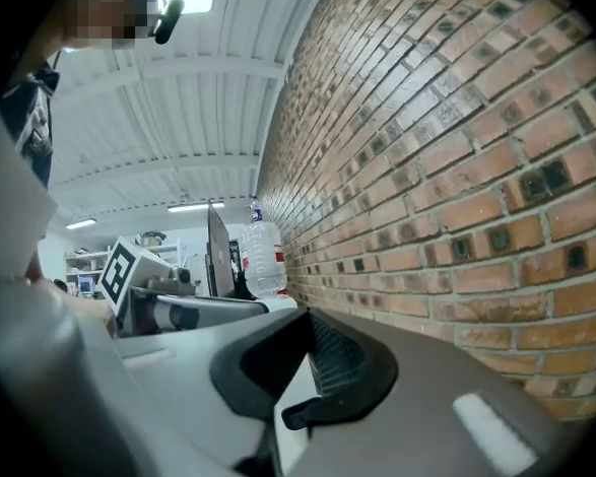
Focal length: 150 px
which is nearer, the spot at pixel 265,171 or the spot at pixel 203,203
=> the spot at pixel 265,171
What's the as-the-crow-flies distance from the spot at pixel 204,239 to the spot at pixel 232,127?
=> roughly 3.20 m
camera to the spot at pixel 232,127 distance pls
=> roughly 1.72 m
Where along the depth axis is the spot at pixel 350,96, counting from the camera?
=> roughly 0.38 m
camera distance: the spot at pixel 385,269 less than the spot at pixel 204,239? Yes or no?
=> yes
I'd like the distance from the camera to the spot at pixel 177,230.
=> roughly 3.66 m
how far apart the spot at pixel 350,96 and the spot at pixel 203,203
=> roughly 3.28 m
